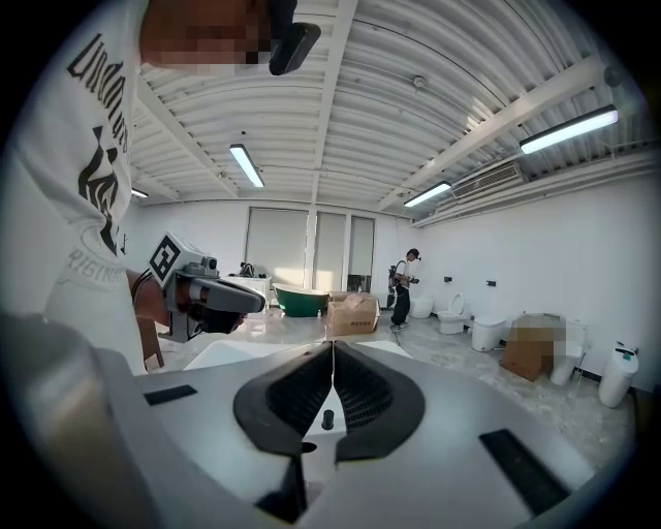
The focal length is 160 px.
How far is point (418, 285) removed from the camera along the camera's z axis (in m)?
4.324

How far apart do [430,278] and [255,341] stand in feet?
14.362

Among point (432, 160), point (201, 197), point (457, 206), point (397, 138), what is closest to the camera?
point (397, 138)

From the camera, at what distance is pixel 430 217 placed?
349.2 centimetres

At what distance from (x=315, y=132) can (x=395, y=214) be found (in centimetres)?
305.5

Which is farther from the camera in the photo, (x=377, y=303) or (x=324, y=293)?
(x=324, y=293)

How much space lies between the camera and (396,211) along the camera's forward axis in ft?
13.063

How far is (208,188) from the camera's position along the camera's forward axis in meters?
3.061

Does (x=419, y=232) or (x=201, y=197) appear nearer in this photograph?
(x=201, y=197)

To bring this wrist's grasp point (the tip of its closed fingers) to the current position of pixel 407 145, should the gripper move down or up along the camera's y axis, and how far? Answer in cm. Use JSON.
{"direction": "up", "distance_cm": 173.1}

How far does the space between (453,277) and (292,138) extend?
4.209 meters

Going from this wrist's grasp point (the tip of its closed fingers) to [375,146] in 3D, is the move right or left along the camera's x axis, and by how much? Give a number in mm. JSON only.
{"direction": "right", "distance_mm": 608}

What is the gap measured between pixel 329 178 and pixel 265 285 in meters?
2.635

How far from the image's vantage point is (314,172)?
7.890ft

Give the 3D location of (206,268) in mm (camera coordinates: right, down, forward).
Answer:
(-213, 4, 220)

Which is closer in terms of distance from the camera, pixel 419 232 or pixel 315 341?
pixel 315 341

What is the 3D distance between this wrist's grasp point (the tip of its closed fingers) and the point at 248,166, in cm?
265.5

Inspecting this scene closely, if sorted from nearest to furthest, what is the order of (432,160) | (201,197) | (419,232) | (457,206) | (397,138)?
1. (397,138)
2. (432,160)
3. (457,206)
4. (201,197)
5. (419,232)

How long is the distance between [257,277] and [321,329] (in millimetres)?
1835

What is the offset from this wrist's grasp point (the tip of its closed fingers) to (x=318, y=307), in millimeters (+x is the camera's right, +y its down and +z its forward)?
(-312, 861, 3228)

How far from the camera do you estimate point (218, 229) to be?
3.498 metres

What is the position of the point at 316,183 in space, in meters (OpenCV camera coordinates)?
(-0.323, -1.592, 2.814)

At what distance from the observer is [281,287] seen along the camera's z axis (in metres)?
3.330

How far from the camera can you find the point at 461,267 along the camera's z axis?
9.784 feet

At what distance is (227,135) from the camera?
1552 millimetres

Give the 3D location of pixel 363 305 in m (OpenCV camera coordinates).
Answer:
(0.518, 0.693, 2.650)

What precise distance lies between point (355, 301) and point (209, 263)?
8.771 feet
